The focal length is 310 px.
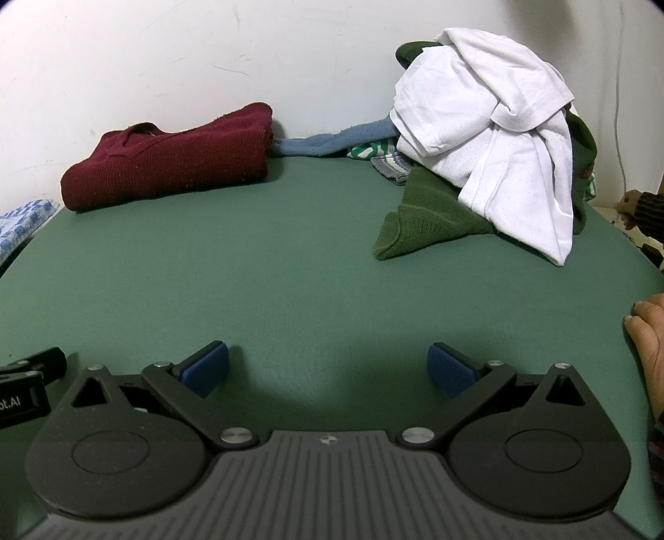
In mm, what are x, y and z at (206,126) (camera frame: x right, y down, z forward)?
(-175, -205, 377)

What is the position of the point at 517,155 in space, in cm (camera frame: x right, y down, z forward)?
(18.5, -11.5, 25.1)

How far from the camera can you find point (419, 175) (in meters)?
0.329

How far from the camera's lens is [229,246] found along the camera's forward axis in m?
0.250

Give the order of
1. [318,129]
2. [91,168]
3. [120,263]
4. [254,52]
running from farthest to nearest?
[318,129]
[254,52]
[91,168]
[120,263]

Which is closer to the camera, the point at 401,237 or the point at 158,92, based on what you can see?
the point at 401,237

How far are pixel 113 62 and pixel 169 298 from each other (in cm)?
50.6

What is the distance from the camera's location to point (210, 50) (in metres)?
0.390

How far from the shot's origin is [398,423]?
0.442 feet

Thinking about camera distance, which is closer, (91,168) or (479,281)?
(479,281)

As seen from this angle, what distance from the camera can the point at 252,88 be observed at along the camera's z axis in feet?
1.464

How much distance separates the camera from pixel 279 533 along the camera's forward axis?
0.106ft

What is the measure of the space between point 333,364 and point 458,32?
0.384 metres

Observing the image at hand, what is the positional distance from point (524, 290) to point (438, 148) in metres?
0.177

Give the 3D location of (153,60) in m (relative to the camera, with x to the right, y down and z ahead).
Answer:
(-0.306, -0.366, 0.376)

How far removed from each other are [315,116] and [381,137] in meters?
0.171

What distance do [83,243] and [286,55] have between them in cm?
41.4

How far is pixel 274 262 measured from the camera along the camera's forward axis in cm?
23.3

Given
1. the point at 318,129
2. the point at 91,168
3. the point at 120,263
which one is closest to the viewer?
the point at 120,263

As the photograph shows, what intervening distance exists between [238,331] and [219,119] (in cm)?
35.8

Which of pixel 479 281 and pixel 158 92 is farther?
pixel 158 92

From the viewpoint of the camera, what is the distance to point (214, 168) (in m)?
0.319

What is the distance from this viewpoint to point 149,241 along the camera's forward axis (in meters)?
0.257
